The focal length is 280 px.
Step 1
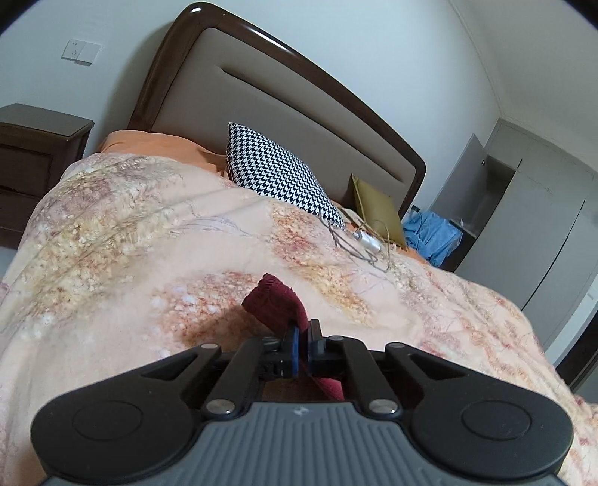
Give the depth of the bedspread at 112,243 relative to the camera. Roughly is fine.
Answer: Approximately 21 cm.
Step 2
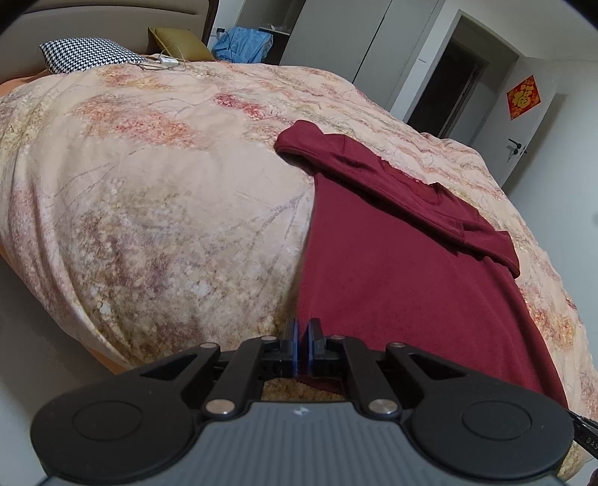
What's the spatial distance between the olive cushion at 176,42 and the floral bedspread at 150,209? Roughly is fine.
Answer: Approximately 162 cm.
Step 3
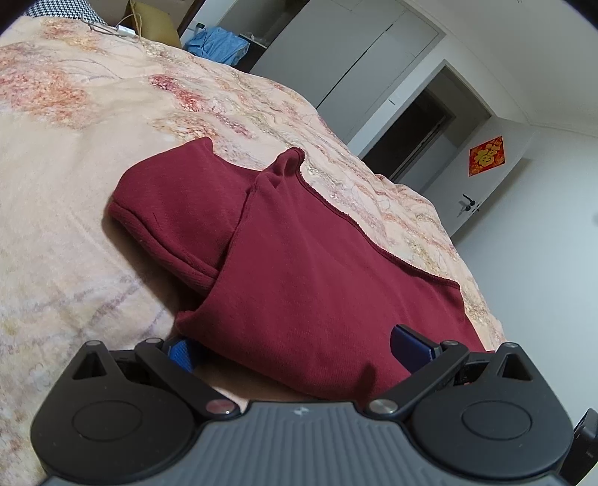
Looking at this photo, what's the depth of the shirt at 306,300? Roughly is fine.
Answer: It's roughly 15 cm from the lens.
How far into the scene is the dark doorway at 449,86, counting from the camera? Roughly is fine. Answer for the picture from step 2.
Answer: Around 328 cm.
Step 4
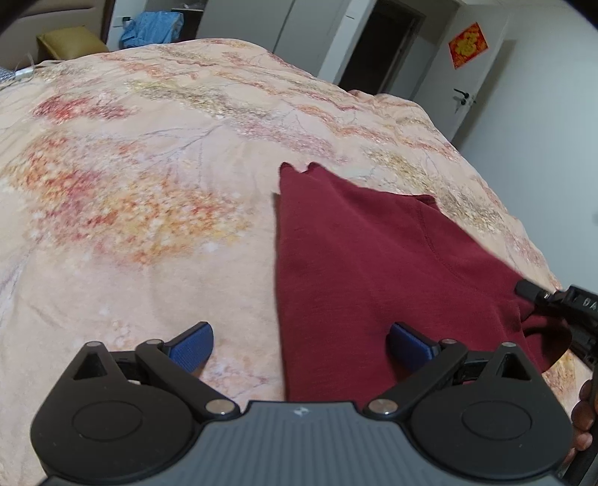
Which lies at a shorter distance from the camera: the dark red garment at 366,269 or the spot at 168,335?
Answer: The spot at 168,335 is nearer.
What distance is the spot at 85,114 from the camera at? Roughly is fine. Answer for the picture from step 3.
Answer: About 16 cm from the camera.
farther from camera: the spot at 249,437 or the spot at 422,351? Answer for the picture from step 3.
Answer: The spot at 422,351 is further.
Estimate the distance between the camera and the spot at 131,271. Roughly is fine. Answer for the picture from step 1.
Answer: 20 cm from the camera.
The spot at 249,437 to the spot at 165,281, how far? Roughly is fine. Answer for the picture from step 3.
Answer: Close to 10 cm.
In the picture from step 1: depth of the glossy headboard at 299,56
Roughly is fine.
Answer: It's 100 cm away.
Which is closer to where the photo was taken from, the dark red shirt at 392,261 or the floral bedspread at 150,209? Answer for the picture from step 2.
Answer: Closer: the floral bedspread
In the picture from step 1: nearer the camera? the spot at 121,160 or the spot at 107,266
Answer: I'd say the spot at 107,266.
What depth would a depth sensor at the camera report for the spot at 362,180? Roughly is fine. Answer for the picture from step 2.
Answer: Maybe 40 cm.
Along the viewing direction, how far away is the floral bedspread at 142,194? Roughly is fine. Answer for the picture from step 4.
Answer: Maybe 20 cm.
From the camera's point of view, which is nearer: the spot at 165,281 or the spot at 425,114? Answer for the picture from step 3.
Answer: The spot at 165,281 is in front.
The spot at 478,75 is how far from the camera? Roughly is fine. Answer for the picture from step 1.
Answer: 177 cm or so.
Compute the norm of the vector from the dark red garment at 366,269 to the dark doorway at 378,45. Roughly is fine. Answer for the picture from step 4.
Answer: 438 cm or so.
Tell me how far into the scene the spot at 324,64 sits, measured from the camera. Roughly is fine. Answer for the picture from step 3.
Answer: That's 230 cm.
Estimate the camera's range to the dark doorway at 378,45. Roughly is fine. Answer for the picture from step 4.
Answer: That's 305 cm.
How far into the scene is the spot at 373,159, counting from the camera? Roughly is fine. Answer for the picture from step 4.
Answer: 46 cm or so.
